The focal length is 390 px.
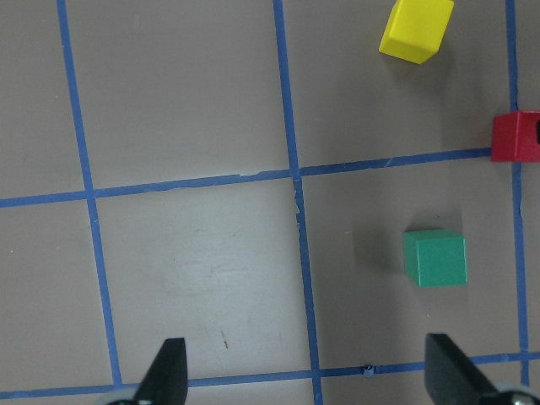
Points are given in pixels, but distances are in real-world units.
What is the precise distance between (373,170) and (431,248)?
0.342 ft

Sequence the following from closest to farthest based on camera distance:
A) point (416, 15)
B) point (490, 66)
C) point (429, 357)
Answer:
point (429, 357) < point (416, 15) < point (490, 66)

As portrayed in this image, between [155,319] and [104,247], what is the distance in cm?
10.5

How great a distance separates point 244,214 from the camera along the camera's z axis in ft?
1.481

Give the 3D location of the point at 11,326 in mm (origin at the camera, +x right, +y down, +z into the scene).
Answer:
(-321, 151, 480)

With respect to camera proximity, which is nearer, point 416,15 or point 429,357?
point 429,357

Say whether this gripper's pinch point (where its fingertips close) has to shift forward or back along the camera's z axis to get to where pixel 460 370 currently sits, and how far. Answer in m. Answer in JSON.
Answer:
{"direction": "back", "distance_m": 0.043}

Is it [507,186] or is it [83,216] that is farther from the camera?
[83,216]

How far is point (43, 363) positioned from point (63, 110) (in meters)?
0.309

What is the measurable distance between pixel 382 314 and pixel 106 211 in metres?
0.344

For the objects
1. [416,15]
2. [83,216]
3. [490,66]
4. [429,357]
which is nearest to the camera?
[429,357]

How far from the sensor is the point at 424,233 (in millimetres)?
424

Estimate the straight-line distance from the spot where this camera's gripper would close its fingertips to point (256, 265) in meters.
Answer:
0.299

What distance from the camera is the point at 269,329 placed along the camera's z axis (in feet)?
1.524

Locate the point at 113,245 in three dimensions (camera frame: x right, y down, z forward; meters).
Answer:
(-0.188, 0.050, 0.463)

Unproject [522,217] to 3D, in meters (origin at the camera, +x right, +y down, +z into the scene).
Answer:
(0.279, 0.015, 0.435)

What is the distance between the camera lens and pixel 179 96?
44.1cm

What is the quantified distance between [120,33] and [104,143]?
0.124m

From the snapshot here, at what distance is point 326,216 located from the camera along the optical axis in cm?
44.7

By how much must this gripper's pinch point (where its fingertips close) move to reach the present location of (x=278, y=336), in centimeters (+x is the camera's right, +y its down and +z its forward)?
(-0.6, 10.0, 30.5)

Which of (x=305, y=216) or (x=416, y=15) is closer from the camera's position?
(x=416, y=15)

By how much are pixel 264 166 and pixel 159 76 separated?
0.156 meters

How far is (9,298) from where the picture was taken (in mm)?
476

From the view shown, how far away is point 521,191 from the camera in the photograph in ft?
1.419

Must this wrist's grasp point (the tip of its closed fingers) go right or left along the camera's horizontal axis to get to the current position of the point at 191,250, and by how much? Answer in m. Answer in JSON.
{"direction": "left", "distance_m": 0.107}

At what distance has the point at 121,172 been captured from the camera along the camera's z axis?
453 millimetres

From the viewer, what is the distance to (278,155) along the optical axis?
44.2cm
